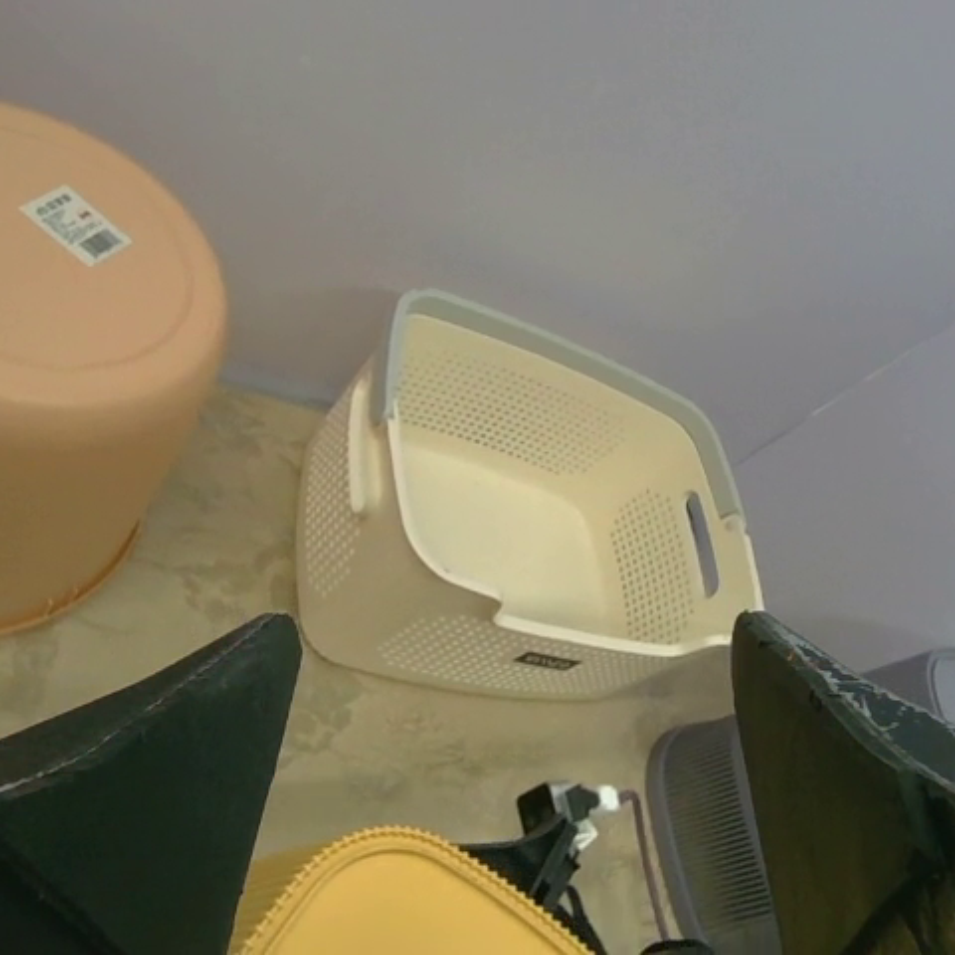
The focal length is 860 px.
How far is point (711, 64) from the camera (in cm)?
60.0
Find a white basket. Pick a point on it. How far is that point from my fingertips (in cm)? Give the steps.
Where the fingertips would meet: pixel (518, 625), depth ~ 14.8 cm
White basket: pixel (528, 556), depth ~ 88.1 cm
Ahead = object depth - fingertip depth = 88.1 - 14.8 = 73.3 cm
Right of the fingertips ~ -2.6 cm
Down from the fingertips ~ 4.7 cm
Distance = sqrt(ahead**2 + right**2 + down**2) = sqrt(73.3**2 + (-2.6)**2 + 4.7**2) = 73.5 cm
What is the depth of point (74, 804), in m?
0.08
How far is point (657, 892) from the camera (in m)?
0.79
